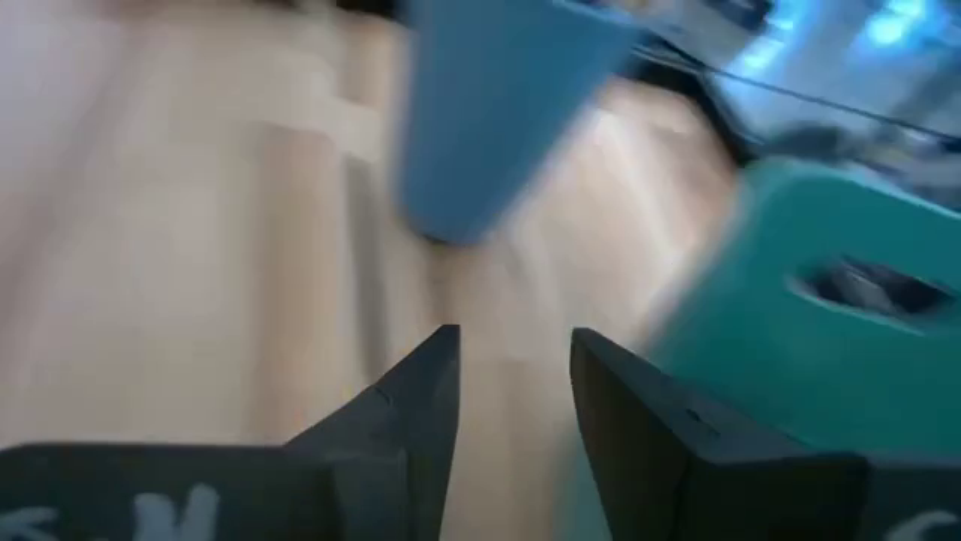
Q1. how far till the fingertips are even with the cup located at x=496, y=104
Answer in centimeters. No need to be exact. Format: JSON
A1. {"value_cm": 7}

Q2. vertical distance from gripper axis to the cup located at x=496, y=104 (end-effector frame) in centimeters? No need to be exact. Format: JSON Use signs: + is up.
A2. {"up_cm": 5}

